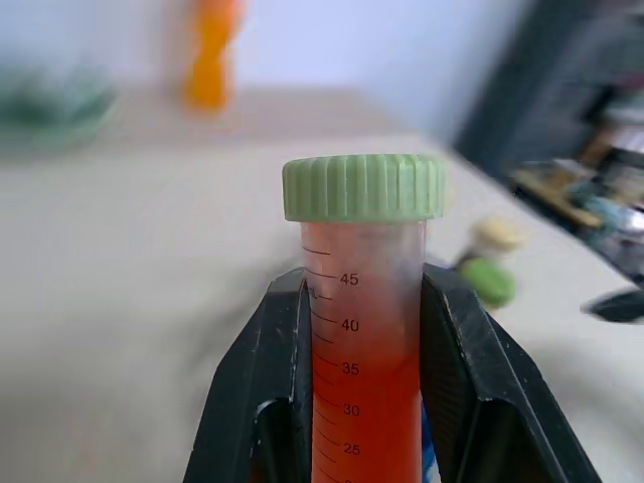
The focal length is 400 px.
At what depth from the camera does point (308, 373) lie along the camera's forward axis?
7.8 centimetres

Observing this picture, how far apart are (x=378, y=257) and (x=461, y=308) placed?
0.02 m

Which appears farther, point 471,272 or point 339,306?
point 471,272

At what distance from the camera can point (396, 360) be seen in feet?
0.27

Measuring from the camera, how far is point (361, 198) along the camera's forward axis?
7.3cm

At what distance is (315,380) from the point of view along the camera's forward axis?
0.293 feet

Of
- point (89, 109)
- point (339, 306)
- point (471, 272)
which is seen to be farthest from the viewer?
point (89, 109)

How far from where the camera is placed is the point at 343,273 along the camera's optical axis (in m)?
0.08

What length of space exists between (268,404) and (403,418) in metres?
0.04

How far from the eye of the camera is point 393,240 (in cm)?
7.7

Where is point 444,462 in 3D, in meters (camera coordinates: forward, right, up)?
(0.071, 0.022, -0.040)

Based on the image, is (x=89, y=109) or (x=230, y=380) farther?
(x=89, y=109)

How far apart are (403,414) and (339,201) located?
1.93 inches

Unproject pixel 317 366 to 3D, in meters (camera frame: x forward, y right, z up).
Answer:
(0.088, -0.001, -0.028)

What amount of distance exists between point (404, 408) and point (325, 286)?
0.106 feet

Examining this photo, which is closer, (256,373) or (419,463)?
(256,373)

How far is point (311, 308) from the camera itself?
87mm

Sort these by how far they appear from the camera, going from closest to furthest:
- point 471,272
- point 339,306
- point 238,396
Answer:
1. point 238,396
2. point 339,306
3. point 471,272

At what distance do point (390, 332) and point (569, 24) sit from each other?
3.798 feet

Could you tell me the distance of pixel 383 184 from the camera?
7.2cm

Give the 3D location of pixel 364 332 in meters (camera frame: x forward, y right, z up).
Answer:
(0.081, 0.009, -0.018)

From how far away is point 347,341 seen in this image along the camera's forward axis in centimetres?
8.2
